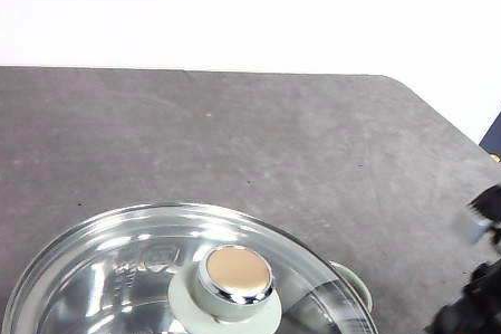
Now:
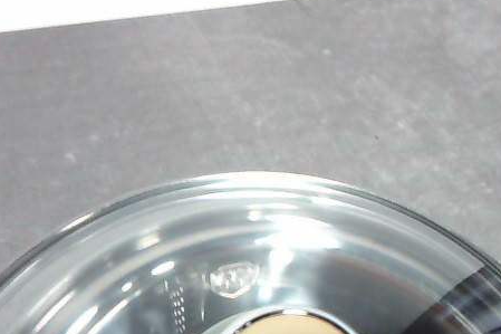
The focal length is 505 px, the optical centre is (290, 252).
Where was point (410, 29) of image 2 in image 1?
[273, 105]
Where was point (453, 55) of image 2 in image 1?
[304, 128]
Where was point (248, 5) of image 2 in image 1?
[144, 70]
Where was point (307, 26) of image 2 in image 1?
[193, 93]
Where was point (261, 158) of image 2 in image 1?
[160, 189]
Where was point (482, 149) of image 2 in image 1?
[323, 196]
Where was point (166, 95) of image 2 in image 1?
[78, 134]
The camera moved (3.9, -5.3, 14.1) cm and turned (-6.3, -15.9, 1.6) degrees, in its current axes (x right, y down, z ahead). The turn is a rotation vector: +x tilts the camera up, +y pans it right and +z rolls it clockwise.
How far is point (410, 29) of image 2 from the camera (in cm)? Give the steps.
Match in image 1: (273, 105)
Lens distortion: small
With the camera's turn undone = (273, 105) rotated by (6.3, 15.9, -1.6) degrees = (413, 35)
Parallax in y = 35 - 29 = 6 px, too small to triangulate
Depth by eye ≈ 66.2 cm
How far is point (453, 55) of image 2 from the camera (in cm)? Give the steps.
Match in image 1: (304, 128)
Lens distortion: small
With the camera's turn undone = (304, 128) rotated by (6.3, 15.9, -1.6) degrees = (448, 57)
Parallax in x = 448 - 453 = -5 px, too small to triangulate
Depth by eye ≈ 63.2 cm
